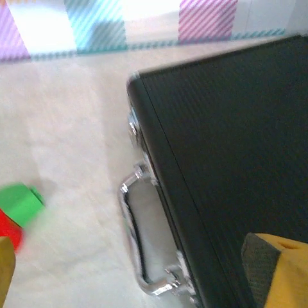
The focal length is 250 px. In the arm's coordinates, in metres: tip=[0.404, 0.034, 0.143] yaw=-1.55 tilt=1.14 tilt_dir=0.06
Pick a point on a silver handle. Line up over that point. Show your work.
Silver handle: pixel (132, 231)
Going straight down, the gripper lands at: (144, 305)
Gap right in the image ≈ -0.008 m
Gap up in the image ≈ 0.055 m
Image right, in the arm's axes = (cos(yaw), sin(yaw)) = (cos(-1.55), sin(-1.55)) = (0.021, -1.000)
Image up, in the arm's axes = (-sin(yaw), cos(yaw)) = (1.000, 0.021)
Move = gap right · image right + gap up · image up = -0.008 · (0.021, -1.000) + 0.055 · (1.000, 0.021) = (0.055, 0.009) m
New position = tip + move = (0.404, 0.034) + (0.055, 0.009) = (0.459, 0.043) m
Length of the move = √(0.055² + 0.009²) = 0.056 m
Lined up already (within 0.02 m)? 0.056 ≥ 0.02, so no
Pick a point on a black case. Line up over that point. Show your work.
Black case: pixel (244, 128)
Going straight down, the gripper lands at: (144, 305)
Gap right in the image ≈ 0.089 m
Gap up in the image ≈ 0.112 m
Image right, in the arm's axes = (cos(yaw), sin(yaw)) = (cos(-1.55), sin(-1.55)) = (0.021, -1.000)
Image up, in the arm's axes = (-sin(yaw), cos(yaw)) = (1.000, 0.021)
Move = gap right · image right + gap up · image up = 0.089 · (0.021, -1.000) + 0.112 · (1.000, 0.021) = (0.114, -0.087) m
New position = tip + move = (0.404, 0.034) + (0.114, -0.087) = (0.518, -0.053) m
Length of the move = √(0.114² + (-0.087)²) = 0.143 m
Lined up already (within 0.02 m)? 0.143 ≥ 0.02, so no
